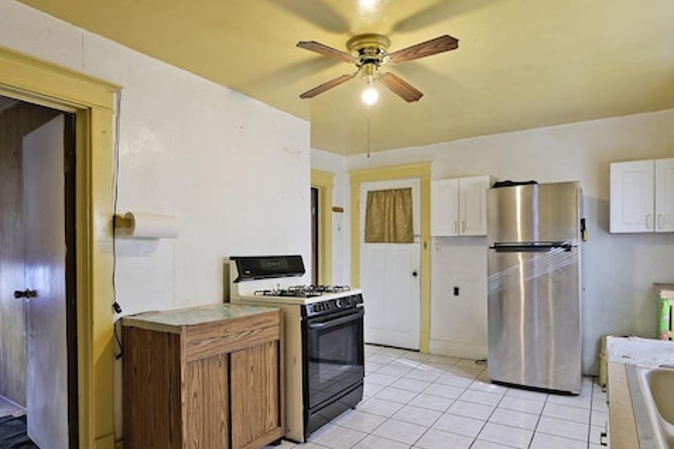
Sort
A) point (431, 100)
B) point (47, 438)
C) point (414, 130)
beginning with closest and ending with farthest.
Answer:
1. point (47, 438)
2. point (431, 100)
3. point (414, 130)

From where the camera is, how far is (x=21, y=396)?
3.19 meters

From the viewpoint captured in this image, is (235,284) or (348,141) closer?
(235,284)

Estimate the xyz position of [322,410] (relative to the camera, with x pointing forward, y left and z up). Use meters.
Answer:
(2.84, 0.10, -1.27)

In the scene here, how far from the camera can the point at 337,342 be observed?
3.02 m

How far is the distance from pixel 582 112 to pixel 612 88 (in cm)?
58

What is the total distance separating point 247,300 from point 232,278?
20 centimetres

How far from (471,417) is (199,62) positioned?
3.06m

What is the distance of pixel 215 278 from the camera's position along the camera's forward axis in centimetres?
298

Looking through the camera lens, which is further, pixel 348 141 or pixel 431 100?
pixel 348 141

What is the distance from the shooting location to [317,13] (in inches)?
85.5

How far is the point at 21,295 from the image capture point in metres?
2.64

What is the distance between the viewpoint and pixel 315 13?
2170mm

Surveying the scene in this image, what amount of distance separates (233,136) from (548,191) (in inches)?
102

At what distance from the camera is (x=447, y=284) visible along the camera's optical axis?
478 centimetres

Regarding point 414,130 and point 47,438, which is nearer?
point 47,438

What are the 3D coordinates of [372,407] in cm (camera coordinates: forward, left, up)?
(328, -28, -144)

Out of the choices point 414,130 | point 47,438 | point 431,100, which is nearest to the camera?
point 47,438

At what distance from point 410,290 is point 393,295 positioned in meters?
0.23

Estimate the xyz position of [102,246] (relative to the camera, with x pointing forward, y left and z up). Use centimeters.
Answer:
(232, 130, -12)

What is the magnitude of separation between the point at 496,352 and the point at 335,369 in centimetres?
165

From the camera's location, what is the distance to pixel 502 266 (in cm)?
381

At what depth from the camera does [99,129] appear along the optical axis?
2.35m
